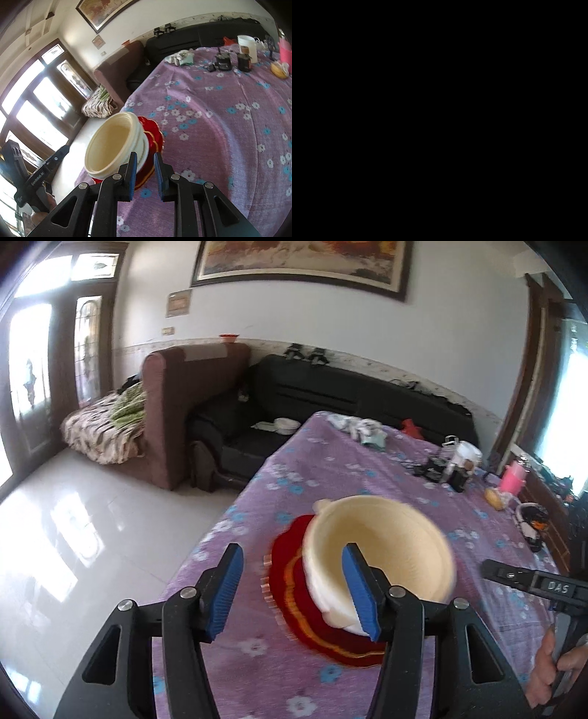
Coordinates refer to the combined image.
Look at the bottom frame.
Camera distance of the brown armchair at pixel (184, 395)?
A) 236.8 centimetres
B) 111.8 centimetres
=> B) 111.8 centimetres
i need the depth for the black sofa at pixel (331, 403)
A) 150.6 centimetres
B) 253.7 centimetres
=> A) 150.6 centimetres
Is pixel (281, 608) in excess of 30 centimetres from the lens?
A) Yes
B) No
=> B) No
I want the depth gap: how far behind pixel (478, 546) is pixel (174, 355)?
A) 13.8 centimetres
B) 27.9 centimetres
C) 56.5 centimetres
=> C) 56.5 centimetres
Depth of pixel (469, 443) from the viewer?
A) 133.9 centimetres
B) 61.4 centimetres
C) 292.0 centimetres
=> A) 133.9 centimetres
